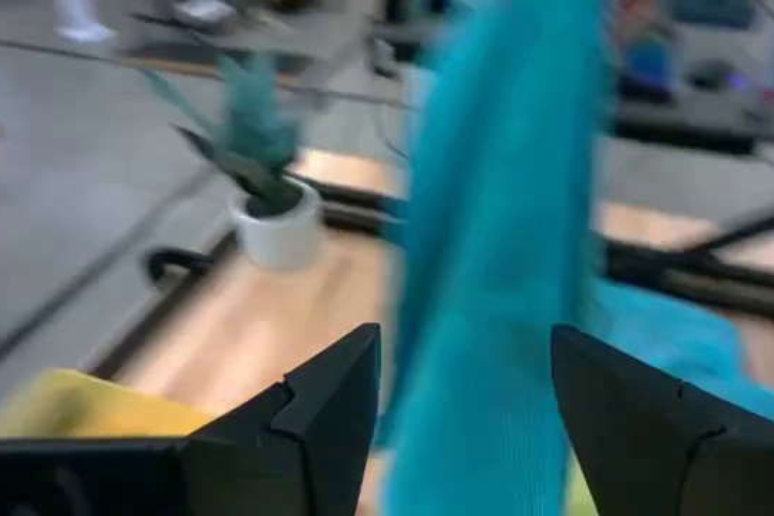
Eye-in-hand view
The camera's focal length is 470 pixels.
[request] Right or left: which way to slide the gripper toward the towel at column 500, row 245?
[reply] I'd say right.
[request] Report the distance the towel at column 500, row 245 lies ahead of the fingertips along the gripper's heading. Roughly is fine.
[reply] 1 in or so.
